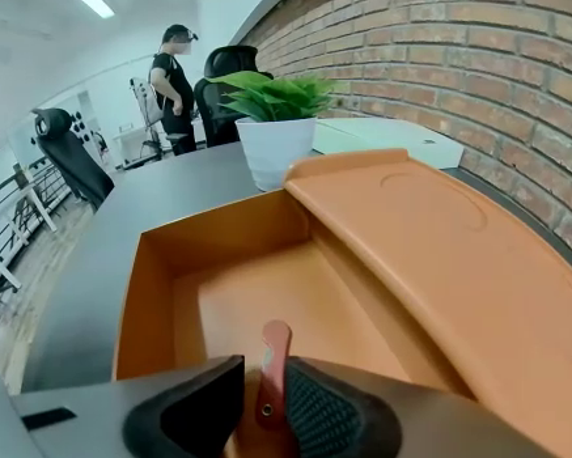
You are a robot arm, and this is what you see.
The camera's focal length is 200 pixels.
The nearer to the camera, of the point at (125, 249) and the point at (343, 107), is the point at (125, 249).
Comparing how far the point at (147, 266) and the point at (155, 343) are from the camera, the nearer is the point at (155, 343).
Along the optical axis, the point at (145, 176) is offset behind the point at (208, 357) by 12.8 in.
